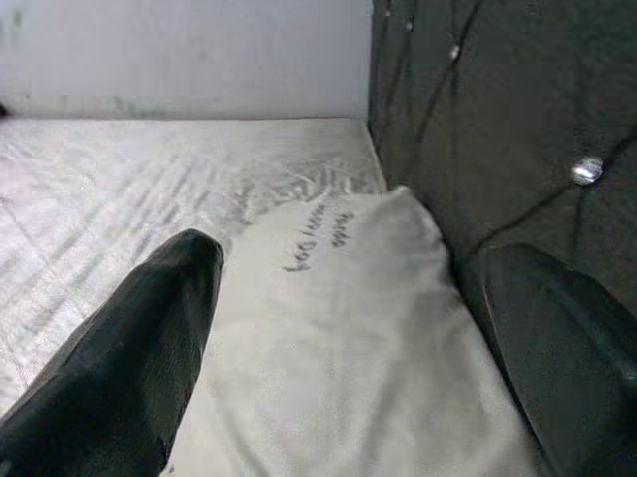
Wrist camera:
Query: Guess how far the pillow at (x=338, y=348) is from the lens. Report lengths in millimetres.
Result: 341 mm
Query: Guess how far pixel (x=58, y=172) is from the lens. Report lengths in millimetres.
Result: 1017 mm
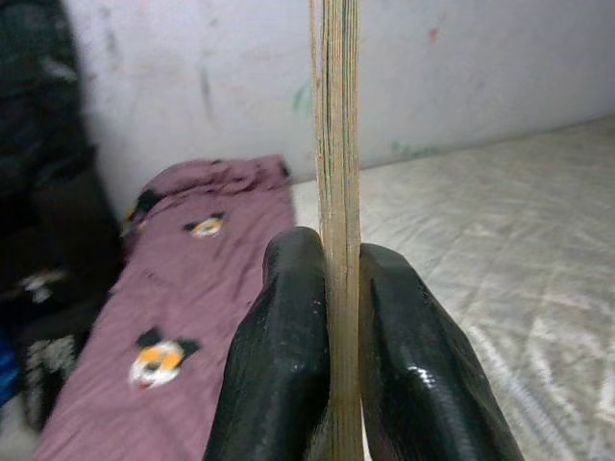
Query: Guess how far the thin flat book at (x=335, y=115) is from the lens. Report lengths in millimetres.
Result: 83 mm
Query: Guess how far pixel (x=14, y=172) is from the lens. Report lengths in millimetres.
Result: 823 mm
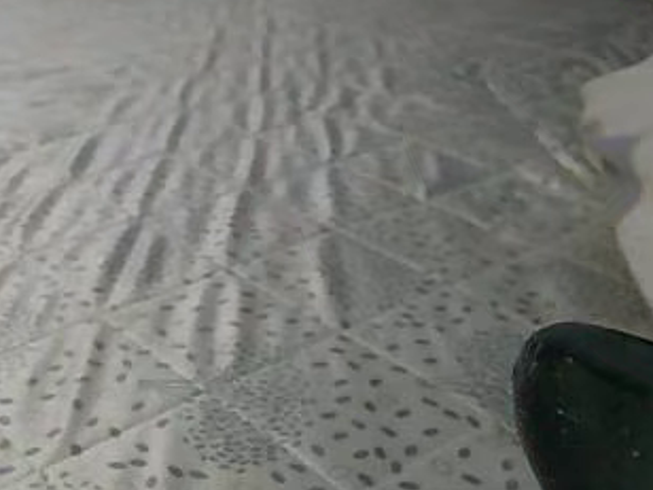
Query: Guess how far pixel (x=571, y=329) is from the lens. Report lengths in millimetres.
Result: 101 mm
Query: Guess how far pixel (x=304, y=416) is from the lens. Report lengths in millimetres.
Result: 421 mm
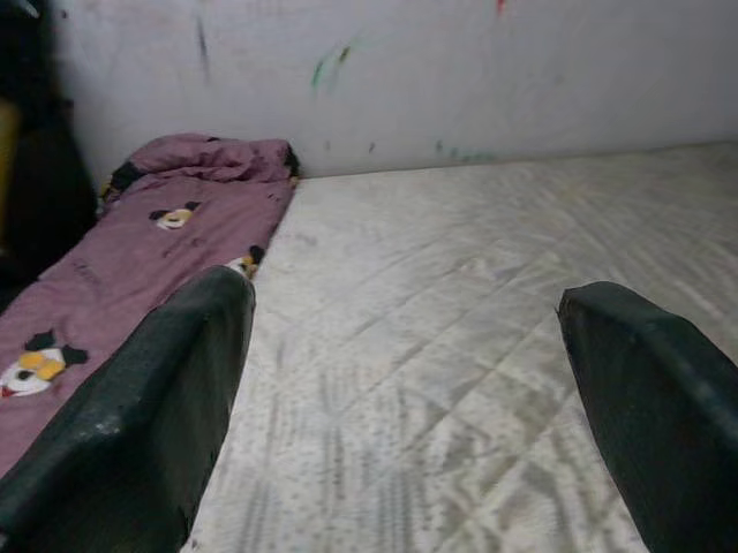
Query: Guess how far pixel (x=295, y=161) is from the lens. Report lengths in millimetres.
Result: 1203 mm
Query: Guess how far pixel (x=77, y=316) is from the lens. Report lengths in millimetres.
Result: 750 mm
